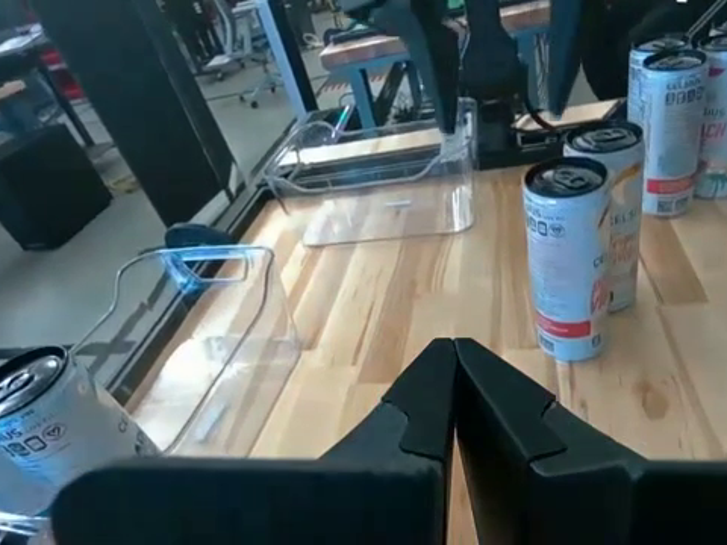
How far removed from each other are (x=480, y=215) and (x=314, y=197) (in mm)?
271

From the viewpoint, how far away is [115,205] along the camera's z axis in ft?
12.182

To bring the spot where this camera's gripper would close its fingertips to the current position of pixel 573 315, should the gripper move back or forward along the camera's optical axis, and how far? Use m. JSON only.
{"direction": "forward", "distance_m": 0.245}

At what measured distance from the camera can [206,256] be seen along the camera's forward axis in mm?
493

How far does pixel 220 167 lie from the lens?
3169 mm

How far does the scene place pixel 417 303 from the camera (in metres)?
0.499

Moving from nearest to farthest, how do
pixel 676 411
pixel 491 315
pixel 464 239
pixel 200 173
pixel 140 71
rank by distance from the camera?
1. pixel 676 411
2. pixel 491 315
3. pixel 464 239
4. pixel 140 71
5. pixel 200 173

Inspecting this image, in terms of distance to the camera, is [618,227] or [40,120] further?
[40,120]

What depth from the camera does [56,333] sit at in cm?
248.6

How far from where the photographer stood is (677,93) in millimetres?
422

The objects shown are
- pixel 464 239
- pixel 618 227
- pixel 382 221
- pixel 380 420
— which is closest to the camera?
pixel 380 420

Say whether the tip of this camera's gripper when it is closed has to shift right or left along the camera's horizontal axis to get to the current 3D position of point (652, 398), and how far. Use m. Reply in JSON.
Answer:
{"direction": "right", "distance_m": 0.189}

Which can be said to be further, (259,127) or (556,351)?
(259,127)

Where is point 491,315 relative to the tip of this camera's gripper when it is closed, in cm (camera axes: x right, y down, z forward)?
(10.0, 2.1, 34.6)

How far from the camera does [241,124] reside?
410.9 cm

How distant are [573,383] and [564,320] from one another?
0.053 meters

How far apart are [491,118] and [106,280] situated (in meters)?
2.651

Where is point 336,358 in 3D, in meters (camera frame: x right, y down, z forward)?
(-0.024, 0.081, 0.469)

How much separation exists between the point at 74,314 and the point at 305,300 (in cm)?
245.7

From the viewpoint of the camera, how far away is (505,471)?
67mm

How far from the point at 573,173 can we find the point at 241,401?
0.341 meters

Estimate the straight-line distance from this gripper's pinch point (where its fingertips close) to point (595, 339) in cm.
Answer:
30.9

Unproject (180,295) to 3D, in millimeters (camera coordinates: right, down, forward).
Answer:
(-215, 28, 608)

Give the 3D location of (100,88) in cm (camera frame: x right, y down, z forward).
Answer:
(-126.6, -89.3, 251.3)

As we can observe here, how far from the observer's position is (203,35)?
4544 millimetres

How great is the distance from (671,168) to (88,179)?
3911mm

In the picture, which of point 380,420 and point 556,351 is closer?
point 380,420
